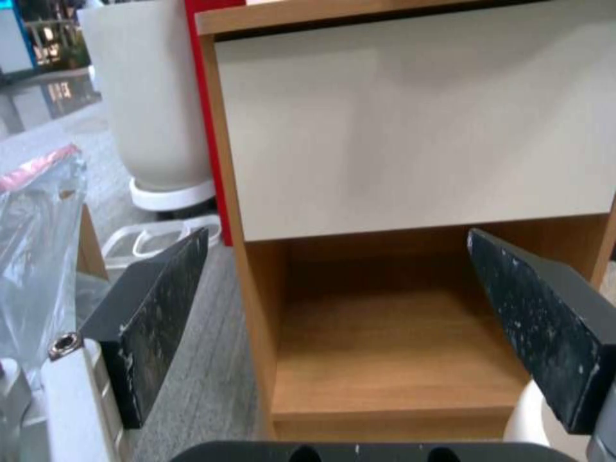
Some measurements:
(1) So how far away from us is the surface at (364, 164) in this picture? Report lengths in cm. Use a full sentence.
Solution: The estimated depth of the surface at (364, 164) from the camera is 29.2 cm.
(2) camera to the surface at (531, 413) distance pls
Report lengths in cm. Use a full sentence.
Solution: Seen from the camera, the surface at (531, 413) lies at a depth of 17.2 cm.
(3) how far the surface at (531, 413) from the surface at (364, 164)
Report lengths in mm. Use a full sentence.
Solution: Measured point to point, the surface at (531, 413) and the surface at (364, 164) are 186 mm apart.
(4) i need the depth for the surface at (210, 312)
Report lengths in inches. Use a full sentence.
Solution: In camera coordinates, the surface at (210, 312) has a depth of 28.0 in.
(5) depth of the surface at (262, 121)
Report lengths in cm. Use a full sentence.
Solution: The distance between the lens and the surface at (262, 121) is 27.8 cm.
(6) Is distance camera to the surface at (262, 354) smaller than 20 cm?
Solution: Nope.
